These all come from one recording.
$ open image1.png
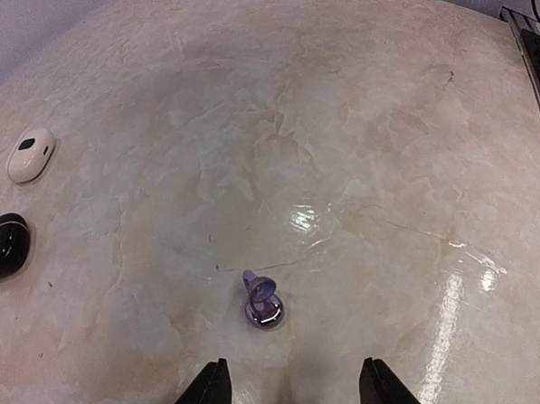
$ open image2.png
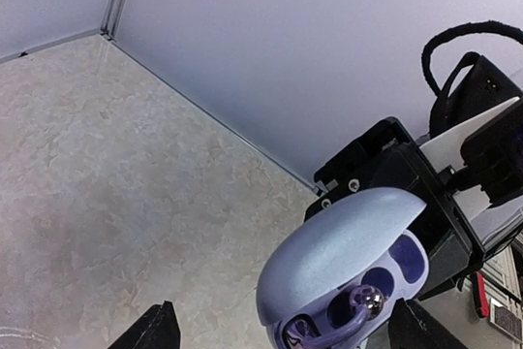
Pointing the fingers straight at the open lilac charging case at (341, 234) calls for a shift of 17 mm right and 21 mm up.
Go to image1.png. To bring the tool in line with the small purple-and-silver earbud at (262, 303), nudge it left.
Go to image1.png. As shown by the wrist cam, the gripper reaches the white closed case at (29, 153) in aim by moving up.
